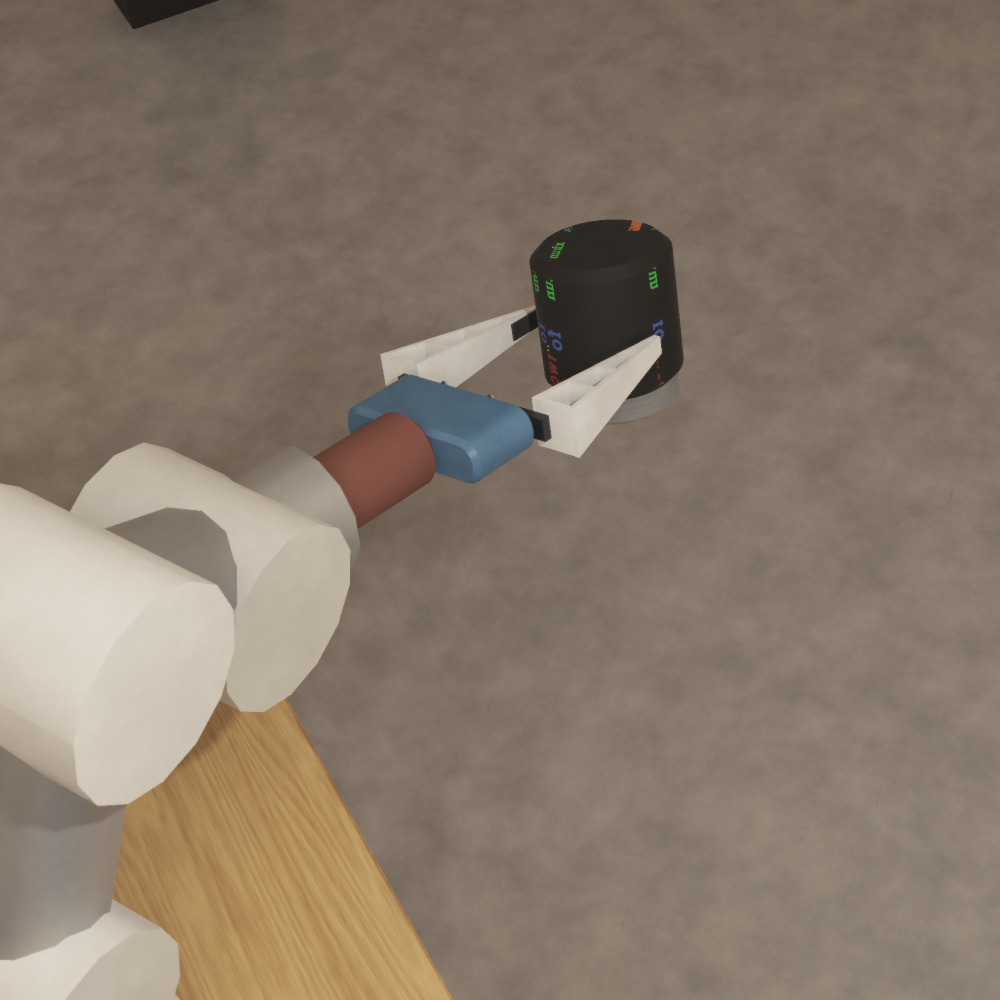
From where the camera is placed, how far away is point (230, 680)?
38.23 inches

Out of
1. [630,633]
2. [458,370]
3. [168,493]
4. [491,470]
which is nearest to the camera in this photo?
[168,493]

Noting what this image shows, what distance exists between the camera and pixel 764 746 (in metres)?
2.13

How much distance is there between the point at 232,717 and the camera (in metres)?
1.17

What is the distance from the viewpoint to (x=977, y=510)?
2.32m

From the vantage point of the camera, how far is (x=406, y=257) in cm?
265.3

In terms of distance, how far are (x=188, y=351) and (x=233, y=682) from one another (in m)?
1.63

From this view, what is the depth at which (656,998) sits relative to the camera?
1954 millimetres

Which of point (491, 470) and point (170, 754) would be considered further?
point (491, 470)

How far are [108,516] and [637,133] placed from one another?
1.90m

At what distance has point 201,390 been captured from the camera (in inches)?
99.19

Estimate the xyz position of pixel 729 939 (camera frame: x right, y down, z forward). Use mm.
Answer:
(217, 415, 1989)

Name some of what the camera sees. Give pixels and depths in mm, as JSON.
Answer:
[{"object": "jar", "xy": [609, 306], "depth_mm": 1159}]

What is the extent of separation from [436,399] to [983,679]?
1.20 meters

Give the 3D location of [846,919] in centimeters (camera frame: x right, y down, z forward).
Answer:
(32.8, 39.8, 199.5)

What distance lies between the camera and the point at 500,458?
1.09 metres

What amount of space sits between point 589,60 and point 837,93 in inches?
13.53

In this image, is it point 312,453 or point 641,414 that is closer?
point 641,414
